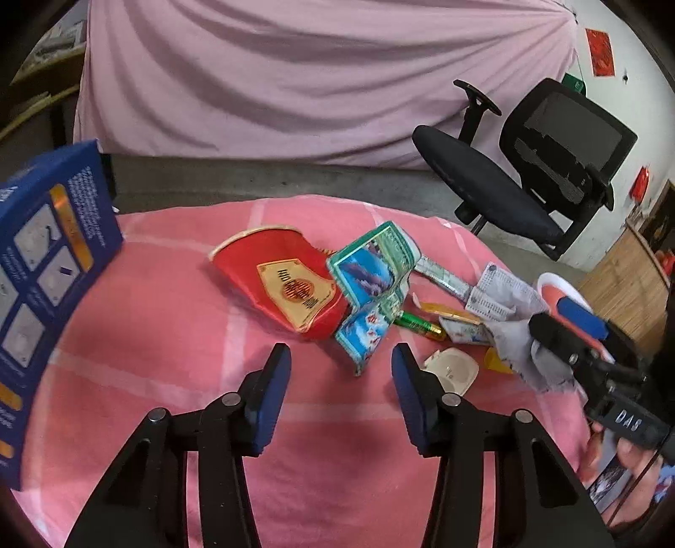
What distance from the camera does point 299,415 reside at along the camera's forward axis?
0.345 feet

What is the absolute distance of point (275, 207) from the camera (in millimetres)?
201

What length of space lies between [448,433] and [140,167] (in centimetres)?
120.9

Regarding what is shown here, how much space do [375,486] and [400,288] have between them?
0.11 m

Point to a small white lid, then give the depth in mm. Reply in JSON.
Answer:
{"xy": [452, 367], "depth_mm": 135}

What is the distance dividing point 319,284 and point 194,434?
9.6 centimetres

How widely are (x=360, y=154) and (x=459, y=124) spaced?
40.8cm

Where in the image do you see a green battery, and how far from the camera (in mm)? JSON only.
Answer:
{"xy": [418, 326], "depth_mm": 166}

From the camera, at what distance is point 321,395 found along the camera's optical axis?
0.12 meters

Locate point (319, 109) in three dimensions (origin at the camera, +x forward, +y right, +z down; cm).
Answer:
(70.5, -6.2, -57.3)

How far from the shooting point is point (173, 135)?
0.63 m

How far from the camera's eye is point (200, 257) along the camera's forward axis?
150 mm

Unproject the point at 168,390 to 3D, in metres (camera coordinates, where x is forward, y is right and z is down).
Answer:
(0.091, -0.076, 0.047)

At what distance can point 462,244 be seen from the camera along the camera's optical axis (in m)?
0.26

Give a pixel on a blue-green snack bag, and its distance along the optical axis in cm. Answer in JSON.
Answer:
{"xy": [371, 278], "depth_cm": 11.3}

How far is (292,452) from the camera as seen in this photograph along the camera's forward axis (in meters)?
0.09

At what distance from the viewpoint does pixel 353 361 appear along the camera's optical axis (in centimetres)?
13.4

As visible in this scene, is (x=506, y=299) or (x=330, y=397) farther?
(x=506, y=299)

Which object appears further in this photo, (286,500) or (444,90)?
(444,90)

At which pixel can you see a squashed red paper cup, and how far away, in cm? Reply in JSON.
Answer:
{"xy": [283, 278], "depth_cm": 13.5}

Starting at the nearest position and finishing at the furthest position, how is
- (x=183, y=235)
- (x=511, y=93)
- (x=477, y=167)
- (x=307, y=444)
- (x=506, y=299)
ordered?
(x=307, y=444) → (x=183, y=235) → (x=506, y=299) → (x=477, y=167) → (x=511, y=93)
